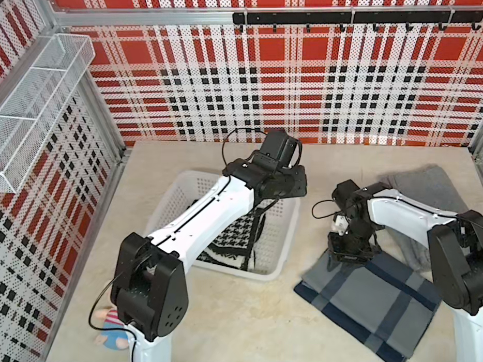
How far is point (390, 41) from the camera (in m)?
0.999
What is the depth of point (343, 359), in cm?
83.7
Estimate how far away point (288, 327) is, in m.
0.875
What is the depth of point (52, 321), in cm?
92.6
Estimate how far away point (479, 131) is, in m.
1.225
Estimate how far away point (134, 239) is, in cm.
51.4
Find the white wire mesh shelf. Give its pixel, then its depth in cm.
(0, 160), 69.7 cm
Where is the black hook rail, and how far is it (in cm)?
(342, 18), 90.0 cm
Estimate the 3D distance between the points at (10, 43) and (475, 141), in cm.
129.4
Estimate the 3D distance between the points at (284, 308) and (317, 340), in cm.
10.4
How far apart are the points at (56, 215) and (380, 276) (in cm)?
82.2
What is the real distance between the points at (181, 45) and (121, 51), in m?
0.161
